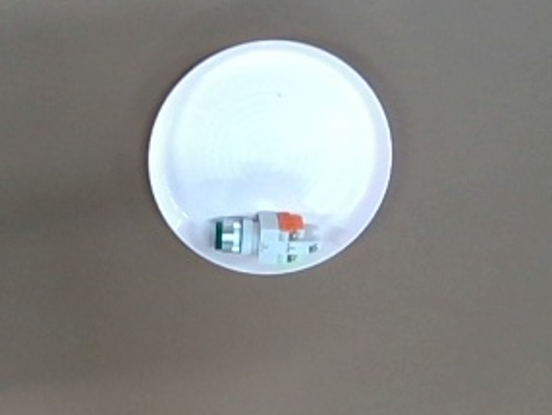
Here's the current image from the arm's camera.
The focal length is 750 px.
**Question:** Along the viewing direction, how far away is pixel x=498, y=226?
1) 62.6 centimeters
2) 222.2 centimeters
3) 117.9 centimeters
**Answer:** 1

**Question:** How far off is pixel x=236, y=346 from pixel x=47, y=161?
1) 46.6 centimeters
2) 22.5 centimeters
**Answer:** 2

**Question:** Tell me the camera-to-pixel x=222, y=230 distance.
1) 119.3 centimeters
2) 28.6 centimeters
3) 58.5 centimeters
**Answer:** 3

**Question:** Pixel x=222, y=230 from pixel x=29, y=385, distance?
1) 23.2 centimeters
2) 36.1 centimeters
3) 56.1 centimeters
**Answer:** 1

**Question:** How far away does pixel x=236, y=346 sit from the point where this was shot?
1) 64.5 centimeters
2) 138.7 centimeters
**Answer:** 1

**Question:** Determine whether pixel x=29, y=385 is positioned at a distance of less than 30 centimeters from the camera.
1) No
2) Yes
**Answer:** 1

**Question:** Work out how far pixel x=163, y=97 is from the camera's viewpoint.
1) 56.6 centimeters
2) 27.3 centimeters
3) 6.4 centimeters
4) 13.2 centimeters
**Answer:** 1

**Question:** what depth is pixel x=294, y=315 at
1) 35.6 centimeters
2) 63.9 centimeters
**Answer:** 2

